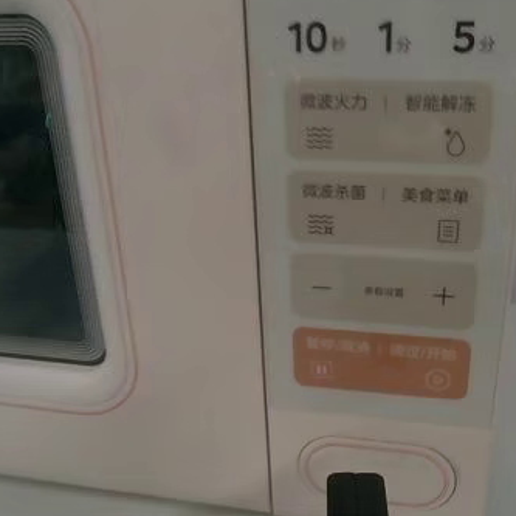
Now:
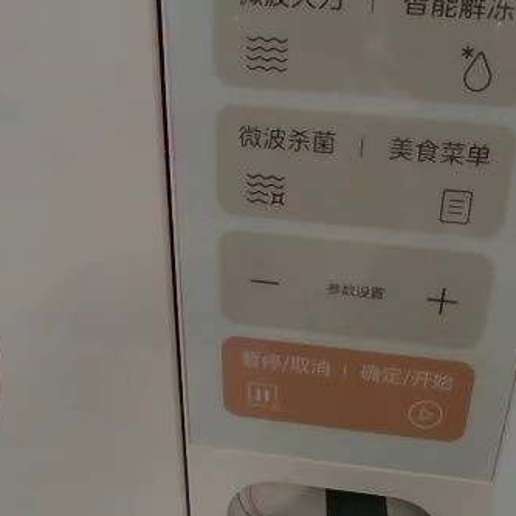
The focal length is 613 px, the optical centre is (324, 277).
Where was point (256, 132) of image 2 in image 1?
[313, 187]
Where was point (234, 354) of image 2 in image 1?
[301, 339]
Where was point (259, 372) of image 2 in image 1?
[319, 352]
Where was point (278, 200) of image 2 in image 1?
[329, 231]
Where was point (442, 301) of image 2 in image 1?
[443, 296]
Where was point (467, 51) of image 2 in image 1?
[447, 131]
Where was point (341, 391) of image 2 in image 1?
[377, 364]
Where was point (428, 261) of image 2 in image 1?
[432, 268]
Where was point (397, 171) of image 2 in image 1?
[407, 209]
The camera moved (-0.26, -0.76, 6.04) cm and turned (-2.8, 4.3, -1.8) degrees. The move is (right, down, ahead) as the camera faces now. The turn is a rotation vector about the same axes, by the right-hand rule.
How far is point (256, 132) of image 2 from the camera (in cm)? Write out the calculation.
In image 1: (313, 187)
Lens distortion: small
Without the rotation = (313, 187) rotated by (2.8, -4.3, 1.8) degrees = (270, 155)
Parallax in y = 155 - 132 = 23 px
Pixels from centre = 155 - 277 = -122 px
Depth = (focal length * move down - pixels from centre * move ahead) / parallax = (613 * (-0.76) - (-122) * 6.04) / 23 = (-465.88 - (-736.88)) / 23 = 271 / 23 = 11.8 cm
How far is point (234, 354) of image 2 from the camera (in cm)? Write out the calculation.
In image 1: (301, 339)
Lens distortion: small
Without the rotation = (301, 339) rotated by (2.8, -4.3, 1.8) degrees = (253, 308)
Parallax in y = 308 - 354 = -46 px
Pixels from centre = 308 - 277 = 31 px
Depth = (focal length * move down - pixels from centre * move ahead) / parallax = (613 * (-0.76) - 31 * 6.04) / (-46) = (-465.88 - 187.24) / (-46) = -653.12 / (-46) = 14.2 cm
